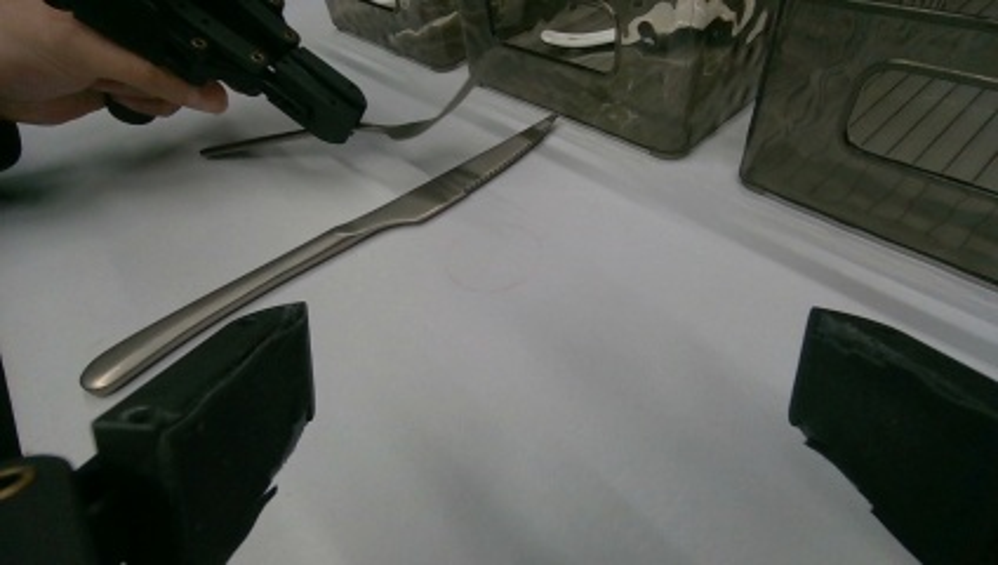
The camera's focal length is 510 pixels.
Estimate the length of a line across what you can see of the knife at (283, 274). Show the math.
Physical size ≈ 22.2 cm
Edge pixels: (83, 384), (550, 128)
Size in pixels = √((550 − 83)² + (384 − 128)²) = 533 px
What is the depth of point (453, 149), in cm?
26.4
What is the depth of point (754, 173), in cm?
20.8
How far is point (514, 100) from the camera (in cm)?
29.0
